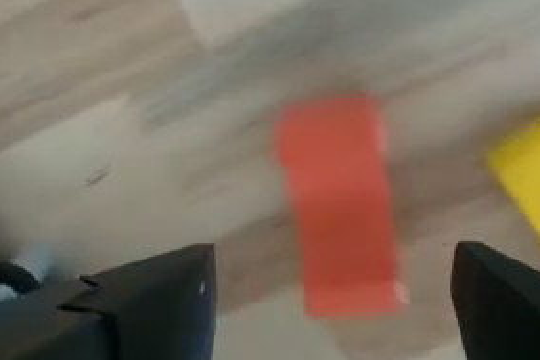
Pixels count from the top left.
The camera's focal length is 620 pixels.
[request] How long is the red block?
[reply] 6.7 centimeters
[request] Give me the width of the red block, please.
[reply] 3.0 centimeters
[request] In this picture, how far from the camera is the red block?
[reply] 18.7 centimeters
